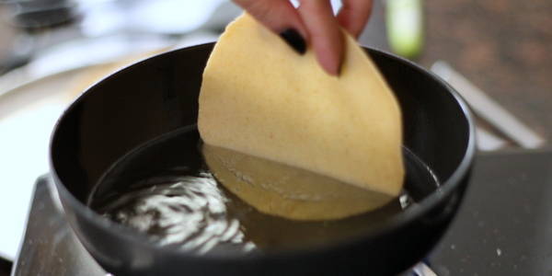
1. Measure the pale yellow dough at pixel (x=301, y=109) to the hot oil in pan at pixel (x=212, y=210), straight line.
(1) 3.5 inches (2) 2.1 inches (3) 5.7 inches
1
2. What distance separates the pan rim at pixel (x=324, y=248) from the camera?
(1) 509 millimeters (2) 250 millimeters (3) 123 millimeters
1
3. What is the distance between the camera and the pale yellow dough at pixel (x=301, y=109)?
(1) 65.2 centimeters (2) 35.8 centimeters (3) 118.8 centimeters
1
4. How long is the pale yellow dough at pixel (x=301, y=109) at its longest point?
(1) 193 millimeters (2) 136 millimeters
2
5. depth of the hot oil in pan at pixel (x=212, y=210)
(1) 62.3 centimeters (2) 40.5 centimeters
1
